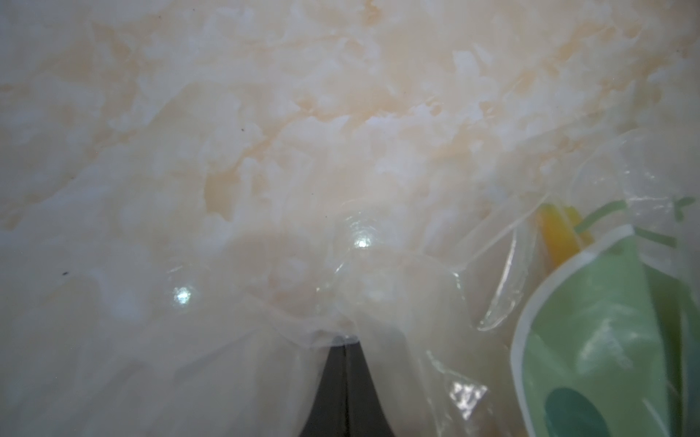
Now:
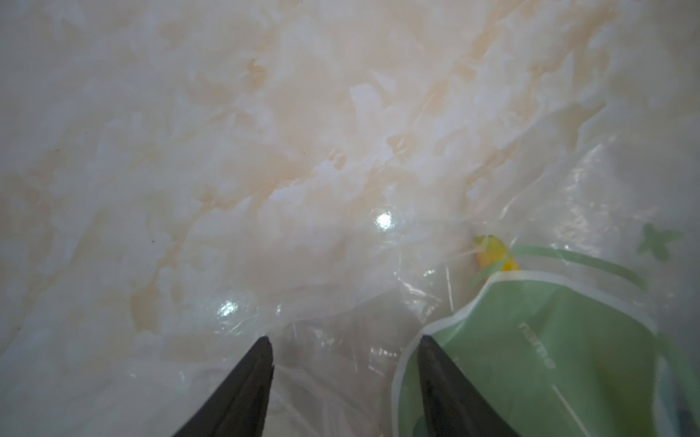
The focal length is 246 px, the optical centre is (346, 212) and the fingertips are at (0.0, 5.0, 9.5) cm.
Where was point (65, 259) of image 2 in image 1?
[143, 121]
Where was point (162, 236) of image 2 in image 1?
[253, 127]
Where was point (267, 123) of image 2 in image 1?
[375, 57]
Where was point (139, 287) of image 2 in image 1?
[219, 170]
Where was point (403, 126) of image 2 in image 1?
[494, 96]
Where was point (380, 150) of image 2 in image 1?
[472, 110]
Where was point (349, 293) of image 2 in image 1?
[426, 229]
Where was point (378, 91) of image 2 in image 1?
[477, 62]
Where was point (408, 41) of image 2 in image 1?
[507, 30]
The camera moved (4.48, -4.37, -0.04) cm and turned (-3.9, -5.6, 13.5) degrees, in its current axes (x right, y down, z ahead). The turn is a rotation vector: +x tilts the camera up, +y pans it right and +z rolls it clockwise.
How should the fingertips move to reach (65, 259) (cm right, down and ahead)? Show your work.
In image 1: (143, 121)
Lens distortion: small
Without the rotation = (143, 121) rotated by (3.9, 5.6, -13.5) degrees = (161, 154)
Parallax in y = 154 - 259 = -105 px
Pixels from centre = 154 - 212 = -58 px
Depth = (focal length · move down - pixels from centre · move ahead) / parallax = (246 · (-4.37) - (-58) · (-0.04)) / (-105) = (-1075.02 - 2.32) / (-105) = -1077.34 / (-105) = 10.3 cm
Right of the camera = (x - centre x) · depth / focal length = (65 - 346) · 10.3 / 246 = -11.8 cm
Down from the camera = (y - centre y) · depth / focal length = (259 - 212) · 10.3 / 246 = 2.0 cm
Offset = (right, down, depth) - fingertips = (-11.8, 2.0, 10.3) - (0.0, 5.0, 9.5) = (-11.8, -3.0, 0.8) cm
Between the fingers? no
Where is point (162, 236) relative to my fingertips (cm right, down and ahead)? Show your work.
In image 1: (253, 127)
Lens distortion: small
Without the rotation = (253, 127) rotated by (3.9, 5.6, -13.5) degrees = (259, 133)
Parallax in y = 133 - 236 = -103 px
Pixels from centre = 133 - 212 = -79 px
Depth = (focal length · move down - pixels from centre · move ahead) / parallax = (246 · (-4.37) - (-79) · (-0.04)) / (-103) = (-1075.02 - 3.16) / (-103) = -1078.18 / (-103) = 10.5 cm
Right of the camera = (x - centre x) · depth / focal length = (162 - 346) · 10.5 / 246 = -7.9 cm
Down from the camera = (y - centre y) · depth / focal length = (236 - 212) · 10.5 / 246 = 1.0 cm
Offset = (right, down, depth) - fingertips = (-7.9, 1.0, 10.5) - (0.0, 5.0, 9.5) = (-7.9, -4.0, 1.0) cm
Between the fingers? no
